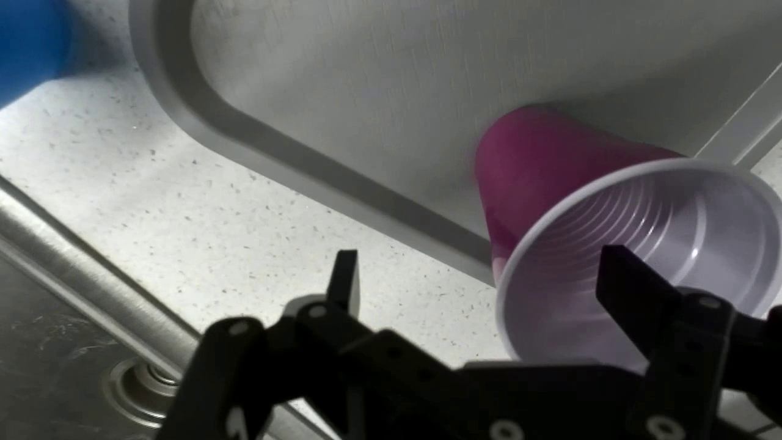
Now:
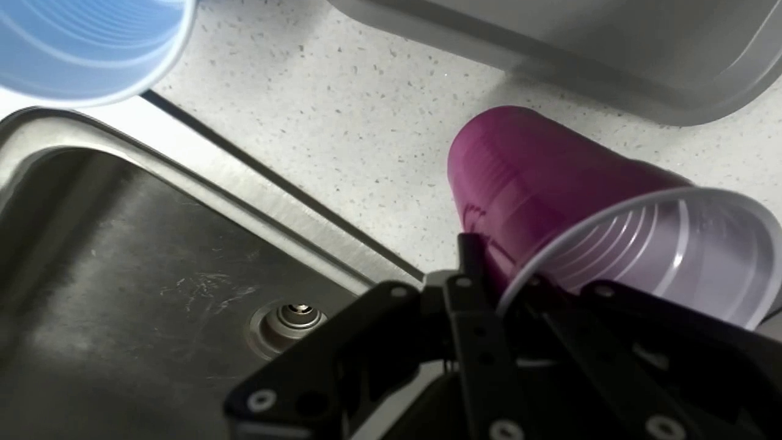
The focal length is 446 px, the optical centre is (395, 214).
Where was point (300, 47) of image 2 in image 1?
[152, 151]
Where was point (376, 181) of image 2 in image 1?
[223, 290]
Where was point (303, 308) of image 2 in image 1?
hidden
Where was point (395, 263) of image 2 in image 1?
hidden
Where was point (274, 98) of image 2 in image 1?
[117, 192]
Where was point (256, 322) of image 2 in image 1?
[118, 374]
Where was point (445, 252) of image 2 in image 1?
hidden
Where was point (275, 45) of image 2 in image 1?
[124, 144]
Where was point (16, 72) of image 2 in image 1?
out of view
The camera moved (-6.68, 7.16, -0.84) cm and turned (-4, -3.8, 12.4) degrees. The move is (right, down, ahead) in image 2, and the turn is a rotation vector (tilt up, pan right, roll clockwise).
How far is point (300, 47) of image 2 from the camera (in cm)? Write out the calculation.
Same point in image 1: (152, 151)
Lens distortion: small
Corrected for the turn = (152, 151) rotated by (4, 3.8, -12.4) degrees = (176, 171)
Disparity in x = 176 - 300 = -124 px
Pixels from centre = 176 - 395 = -219 px
Depth = (focal length · move right - pixels from centre · move ahead) / disparity = (446 · (-6.68) - (-219) · (-0.84)) / (-124) = (-2979.28 - 183.96) / (-124) = -3163.24 / (-124) = 25.5 cm
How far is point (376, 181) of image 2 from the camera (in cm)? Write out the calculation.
Same point in image 1: (223, 290)
Lens distortion: small
Corrected for the turn = (223, 290) rotated by (4, 3.8, -12.4) degrees = (274, 288)
Disparity in y = 288 - 181 = 107 px
Pixels from centre = 288 - 214 = 74 px
Depth = (focal length · move down - pixels from centre · move ahead) / disparity = (446 · 7.16 - 74 · (-0.84)) / 107 = (3193.36 - (-62.16)) / 107 = 3255.52 / 107 = 30.4 cm
